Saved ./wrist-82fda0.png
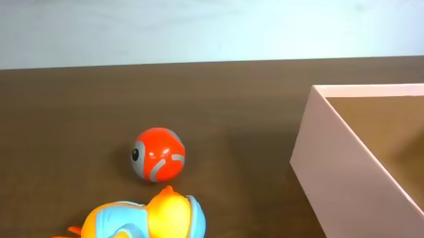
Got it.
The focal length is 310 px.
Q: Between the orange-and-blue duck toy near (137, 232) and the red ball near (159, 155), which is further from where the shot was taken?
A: red ball
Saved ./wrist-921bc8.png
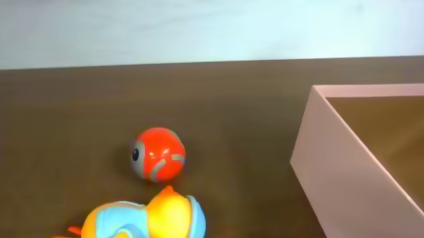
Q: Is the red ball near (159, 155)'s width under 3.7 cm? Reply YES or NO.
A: NO
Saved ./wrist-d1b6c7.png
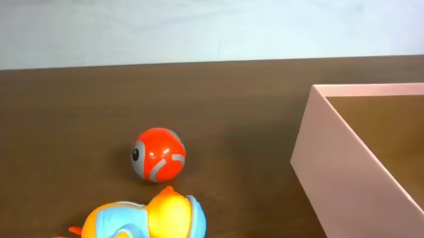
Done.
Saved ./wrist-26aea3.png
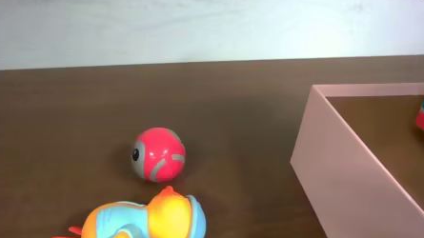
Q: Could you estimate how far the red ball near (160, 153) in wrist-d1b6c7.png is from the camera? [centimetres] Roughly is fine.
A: 31
